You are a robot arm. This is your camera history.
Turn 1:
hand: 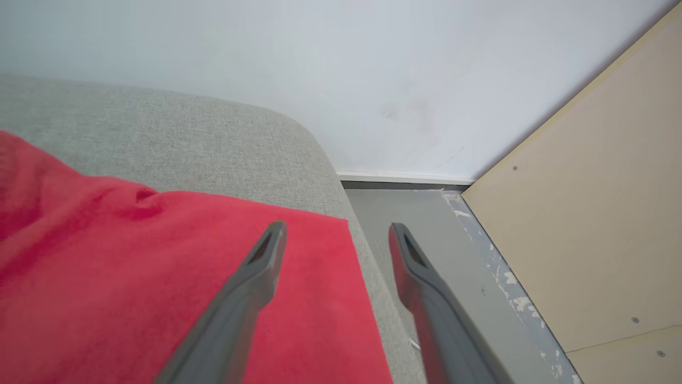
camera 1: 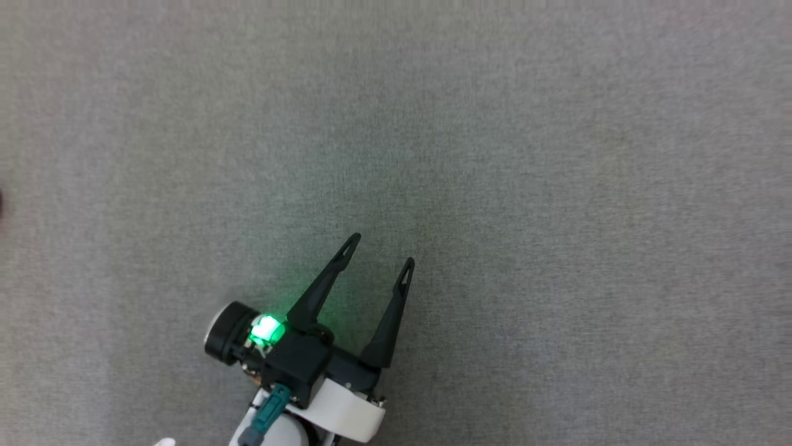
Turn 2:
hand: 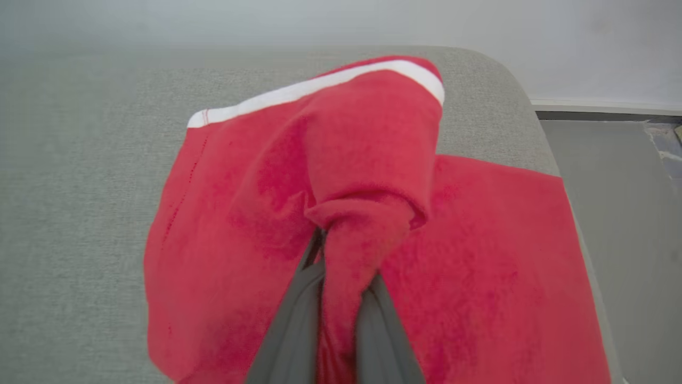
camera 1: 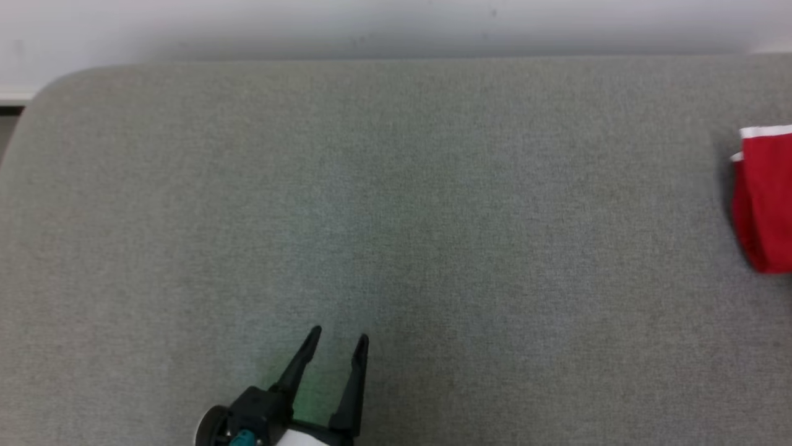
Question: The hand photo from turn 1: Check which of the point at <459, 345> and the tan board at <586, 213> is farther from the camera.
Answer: tan board at <586, 213>

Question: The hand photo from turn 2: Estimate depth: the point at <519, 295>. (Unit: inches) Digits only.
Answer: 7

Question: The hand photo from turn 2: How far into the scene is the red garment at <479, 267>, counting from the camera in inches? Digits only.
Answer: 7

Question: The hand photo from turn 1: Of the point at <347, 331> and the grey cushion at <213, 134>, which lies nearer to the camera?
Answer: point at <347, 331>

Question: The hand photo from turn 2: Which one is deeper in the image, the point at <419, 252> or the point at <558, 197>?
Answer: point at <558, 197>

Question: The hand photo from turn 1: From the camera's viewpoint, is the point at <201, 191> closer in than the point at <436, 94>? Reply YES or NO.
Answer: YES

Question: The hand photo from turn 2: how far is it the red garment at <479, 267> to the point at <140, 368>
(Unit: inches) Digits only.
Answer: 9

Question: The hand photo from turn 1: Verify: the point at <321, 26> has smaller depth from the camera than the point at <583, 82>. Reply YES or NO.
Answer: YES

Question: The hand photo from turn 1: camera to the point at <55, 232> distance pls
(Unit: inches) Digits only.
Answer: 6

